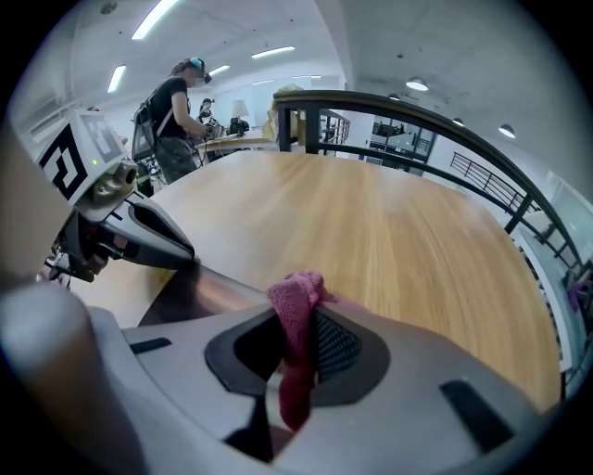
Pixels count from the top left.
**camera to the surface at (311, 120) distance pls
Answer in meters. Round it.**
The camera is 0.51 meters from the surface at (311, 120).

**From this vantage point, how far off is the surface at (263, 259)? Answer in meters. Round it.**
Its depth is about 0.16 meters.

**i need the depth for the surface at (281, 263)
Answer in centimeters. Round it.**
Approximately 15 centimeters.

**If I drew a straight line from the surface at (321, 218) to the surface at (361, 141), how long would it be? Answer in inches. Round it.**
They're about 246 inches apart.

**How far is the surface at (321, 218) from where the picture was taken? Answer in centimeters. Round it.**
Close to 21 centimeters.

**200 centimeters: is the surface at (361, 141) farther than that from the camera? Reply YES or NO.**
YES

